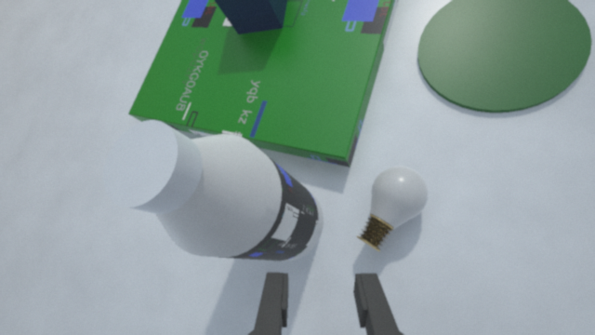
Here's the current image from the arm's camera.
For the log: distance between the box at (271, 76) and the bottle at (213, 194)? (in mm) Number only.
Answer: 156
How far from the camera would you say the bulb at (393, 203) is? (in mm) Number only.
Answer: 172
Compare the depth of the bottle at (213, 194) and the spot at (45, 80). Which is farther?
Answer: spot at (45, 80)
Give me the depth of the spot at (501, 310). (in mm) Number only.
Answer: 166
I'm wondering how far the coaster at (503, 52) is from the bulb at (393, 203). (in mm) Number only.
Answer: 135
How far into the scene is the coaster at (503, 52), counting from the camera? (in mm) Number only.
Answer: 205
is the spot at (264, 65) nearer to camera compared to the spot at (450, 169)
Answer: no
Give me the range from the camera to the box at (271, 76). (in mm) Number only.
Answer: 242
